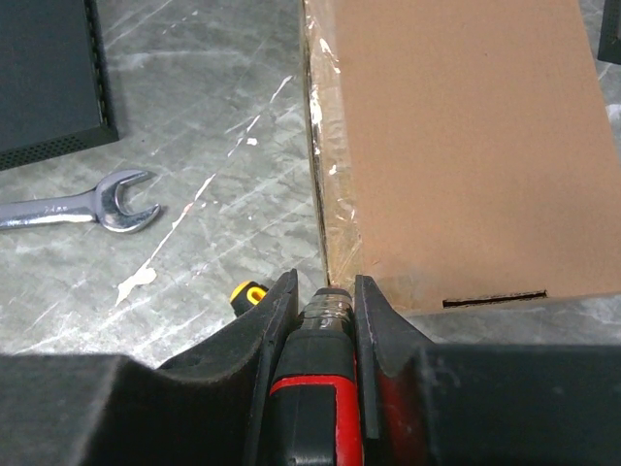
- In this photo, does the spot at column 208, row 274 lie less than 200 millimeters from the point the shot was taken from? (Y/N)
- N
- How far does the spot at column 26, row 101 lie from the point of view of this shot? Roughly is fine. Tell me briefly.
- Somewhere near 324 millimeters.
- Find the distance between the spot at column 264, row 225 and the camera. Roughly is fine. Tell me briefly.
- 313 millimeters from the camera.
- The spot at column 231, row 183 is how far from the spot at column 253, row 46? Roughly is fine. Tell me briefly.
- Estimated: 118 millimeters.
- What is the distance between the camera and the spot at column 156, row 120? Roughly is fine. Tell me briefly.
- Around 339 millimeters.
